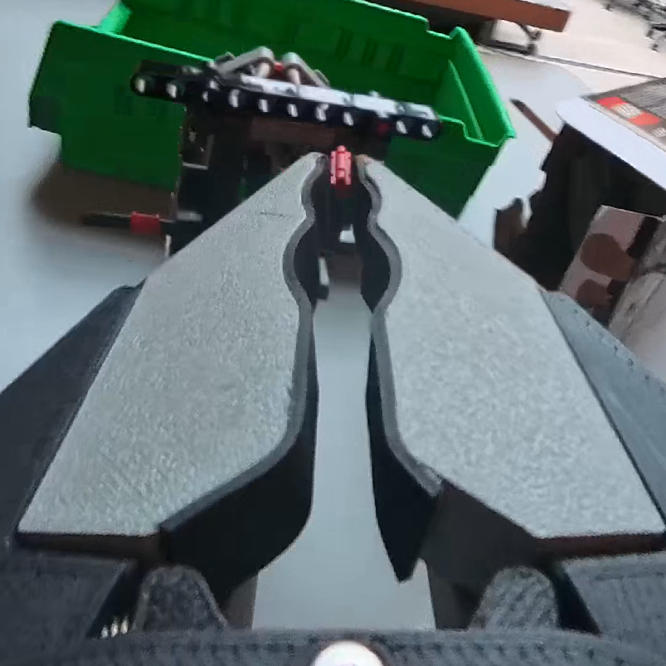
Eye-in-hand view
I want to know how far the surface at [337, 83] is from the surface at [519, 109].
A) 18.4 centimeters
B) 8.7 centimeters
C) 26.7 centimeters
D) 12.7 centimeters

C)

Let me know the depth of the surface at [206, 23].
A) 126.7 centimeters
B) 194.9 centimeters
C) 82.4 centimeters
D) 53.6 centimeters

D)

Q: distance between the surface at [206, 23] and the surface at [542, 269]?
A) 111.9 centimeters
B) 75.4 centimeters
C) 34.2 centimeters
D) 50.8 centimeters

C)

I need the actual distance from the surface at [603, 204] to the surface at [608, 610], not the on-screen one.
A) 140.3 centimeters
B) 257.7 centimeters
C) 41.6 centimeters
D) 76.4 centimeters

C)

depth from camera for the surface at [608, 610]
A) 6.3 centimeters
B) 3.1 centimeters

A)

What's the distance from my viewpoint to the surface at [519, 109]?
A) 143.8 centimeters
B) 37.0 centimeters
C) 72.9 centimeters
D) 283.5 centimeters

C)

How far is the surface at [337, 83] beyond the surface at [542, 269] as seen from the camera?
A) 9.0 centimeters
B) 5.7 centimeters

A)

